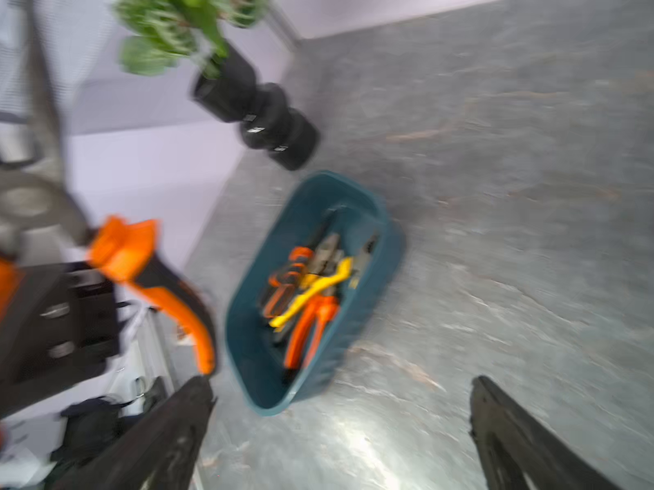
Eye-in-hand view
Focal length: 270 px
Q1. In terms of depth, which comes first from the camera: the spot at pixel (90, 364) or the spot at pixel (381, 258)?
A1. The spot at pixel (90, 364)

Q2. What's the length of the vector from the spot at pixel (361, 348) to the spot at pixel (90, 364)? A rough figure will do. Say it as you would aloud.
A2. Two hundred twenty-seven millimetres

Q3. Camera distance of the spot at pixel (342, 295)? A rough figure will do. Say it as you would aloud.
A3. Three hundred thirty-five millimetres

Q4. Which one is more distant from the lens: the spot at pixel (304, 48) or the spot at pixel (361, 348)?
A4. The spot at pixel (304, 48)

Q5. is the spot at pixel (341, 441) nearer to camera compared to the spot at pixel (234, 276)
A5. Yes

